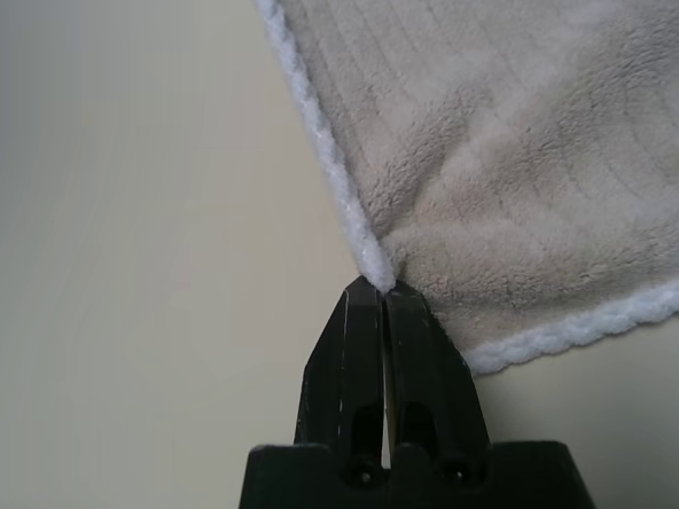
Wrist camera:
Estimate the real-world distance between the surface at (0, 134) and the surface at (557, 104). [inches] 8.1
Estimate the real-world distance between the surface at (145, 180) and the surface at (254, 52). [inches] 2.6
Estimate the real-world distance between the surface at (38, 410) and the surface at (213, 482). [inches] 2.6
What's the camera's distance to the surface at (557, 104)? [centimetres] 13.2
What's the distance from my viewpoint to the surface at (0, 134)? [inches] 7.1
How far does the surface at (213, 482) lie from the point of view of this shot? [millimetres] 136
